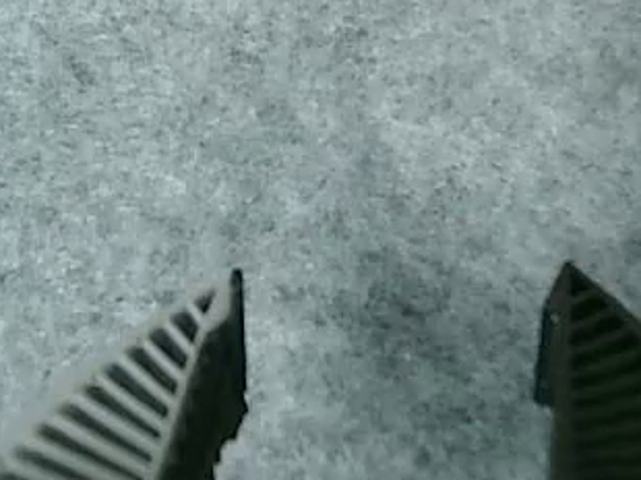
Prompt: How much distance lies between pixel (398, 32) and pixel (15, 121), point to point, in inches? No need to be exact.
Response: Somewhere around 3 in.

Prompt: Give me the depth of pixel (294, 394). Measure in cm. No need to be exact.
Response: 15 cm.

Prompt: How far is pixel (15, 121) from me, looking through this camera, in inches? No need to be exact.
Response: 6 in.

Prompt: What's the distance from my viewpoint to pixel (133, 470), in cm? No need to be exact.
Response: The camera is 9 cm from pixel (133, 470).

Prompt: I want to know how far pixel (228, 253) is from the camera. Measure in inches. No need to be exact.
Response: The camera is 6 in from pixel (228, 253).

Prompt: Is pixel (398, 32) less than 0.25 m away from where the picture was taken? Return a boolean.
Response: True

